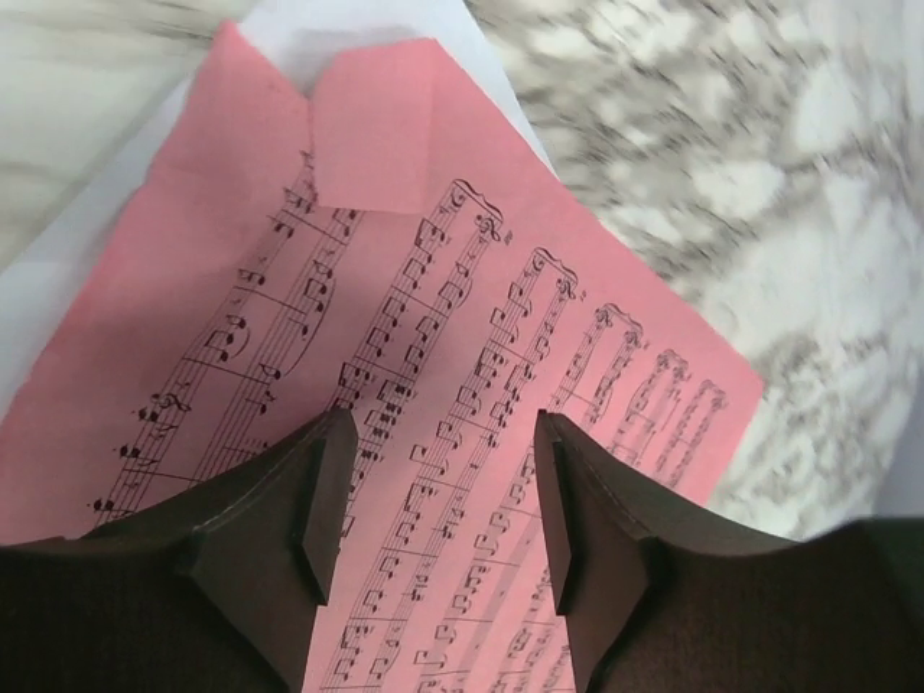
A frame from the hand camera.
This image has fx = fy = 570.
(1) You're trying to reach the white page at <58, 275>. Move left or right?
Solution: Left
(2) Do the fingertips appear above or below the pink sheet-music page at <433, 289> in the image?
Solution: Below
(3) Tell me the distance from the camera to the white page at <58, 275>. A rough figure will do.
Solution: Approx. 11 centimeters
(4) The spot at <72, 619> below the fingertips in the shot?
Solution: Yes
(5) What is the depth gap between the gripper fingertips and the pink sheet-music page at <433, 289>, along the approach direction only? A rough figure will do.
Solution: Approx. 3 centimeters
